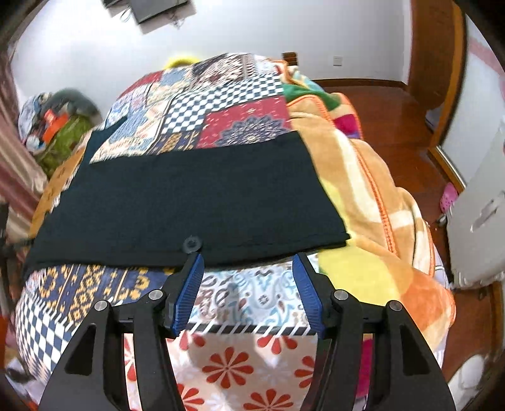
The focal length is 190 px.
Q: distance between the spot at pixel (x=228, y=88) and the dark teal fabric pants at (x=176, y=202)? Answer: The distance is about 33 cm.
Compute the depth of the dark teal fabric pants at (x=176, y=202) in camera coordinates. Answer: 22 cm from the camera.
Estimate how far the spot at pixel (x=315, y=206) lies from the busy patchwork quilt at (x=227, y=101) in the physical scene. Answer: Looks like 30 cm.
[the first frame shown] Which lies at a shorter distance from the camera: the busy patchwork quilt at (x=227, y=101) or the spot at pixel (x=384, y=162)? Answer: That would be the spot at pixel (x=384, y=162).
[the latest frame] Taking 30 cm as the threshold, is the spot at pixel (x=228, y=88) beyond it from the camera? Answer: Yes.
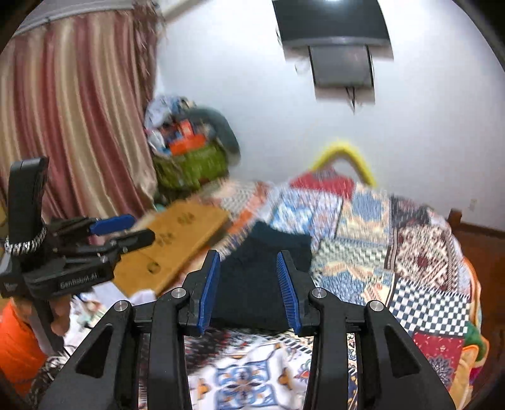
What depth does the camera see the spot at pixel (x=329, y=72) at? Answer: I'd estimate 92 cm.
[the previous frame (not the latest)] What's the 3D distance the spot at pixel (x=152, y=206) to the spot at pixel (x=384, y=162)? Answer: Close to 34 cm.
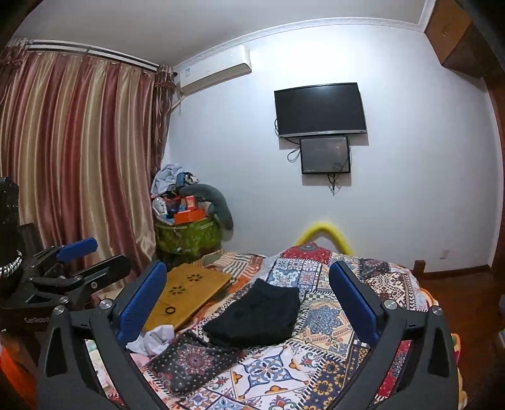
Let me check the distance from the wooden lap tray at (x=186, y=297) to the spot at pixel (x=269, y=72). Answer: 187 cm or so.
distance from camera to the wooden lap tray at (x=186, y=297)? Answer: Around 75 cm.
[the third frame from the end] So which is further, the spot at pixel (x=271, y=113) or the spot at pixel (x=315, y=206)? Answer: That would be the spot at pixel (x=271, y=113).
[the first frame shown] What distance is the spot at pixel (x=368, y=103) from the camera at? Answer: Maybe 120 cm.
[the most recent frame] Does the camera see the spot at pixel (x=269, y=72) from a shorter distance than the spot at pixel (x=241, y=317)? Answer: No.
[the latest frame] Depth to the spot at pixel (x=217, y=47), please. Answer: Somewhere near 158 cm.
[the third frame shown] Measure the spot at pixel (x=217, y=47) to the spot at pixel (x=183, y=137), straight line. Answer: Roughly 113 cm in a straight line.
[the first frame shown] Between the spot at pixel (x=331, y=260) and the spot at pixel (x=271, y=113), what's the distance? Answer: Roughly 27 cm.
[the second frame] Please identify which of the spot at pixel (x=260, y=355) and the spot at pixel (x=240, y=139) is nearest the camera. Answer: The spot at pixel (x=260, y=355).
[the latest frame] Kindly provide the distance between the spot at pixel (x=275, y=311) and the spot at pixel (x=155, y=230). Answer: Estimated: 160 cm.
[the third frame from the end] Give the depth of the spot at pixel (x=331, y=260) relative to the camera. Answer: Estimated at 17 cm.
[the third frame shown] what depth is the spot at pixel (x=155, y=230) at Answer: That's 179 cm.
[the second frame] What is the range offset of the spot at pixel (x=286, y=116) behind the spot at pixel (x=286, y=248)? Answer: Something like 78 cm.
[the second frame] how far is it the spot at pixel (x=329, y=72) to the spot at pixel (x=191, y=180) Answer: It's about 127 cm.
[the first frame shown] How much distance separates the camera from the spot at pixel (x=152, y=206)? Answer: Roughly 21 cm.
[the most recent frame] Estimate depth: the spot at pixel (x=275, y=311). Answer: About 54 cm from the camera.
